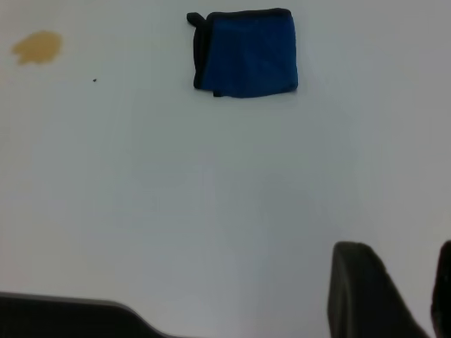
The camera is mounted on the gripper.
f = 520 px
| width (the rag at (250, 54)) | 11 cm |
